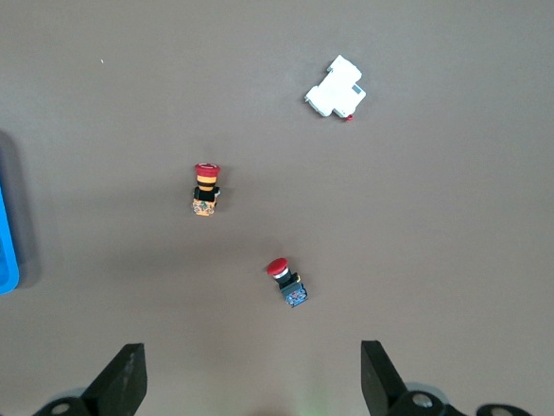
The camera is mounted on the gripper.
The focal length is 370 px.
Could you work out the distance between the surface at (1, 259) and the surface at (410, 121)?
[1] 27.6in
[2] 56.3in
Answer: 1
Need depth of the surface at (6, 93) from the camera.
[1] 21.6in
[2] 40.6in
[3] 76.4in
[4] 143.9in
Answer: 1
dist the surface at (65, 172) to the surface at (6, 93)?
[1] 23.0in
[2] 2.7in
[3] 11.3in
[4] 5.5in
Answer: 4
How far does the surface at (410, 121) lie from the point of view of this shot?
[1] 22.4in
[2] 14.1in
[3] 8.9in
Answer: 1
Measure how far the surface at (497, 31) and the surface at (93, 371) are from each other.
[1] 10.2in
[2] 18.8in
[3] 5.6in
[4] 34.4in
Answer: 4
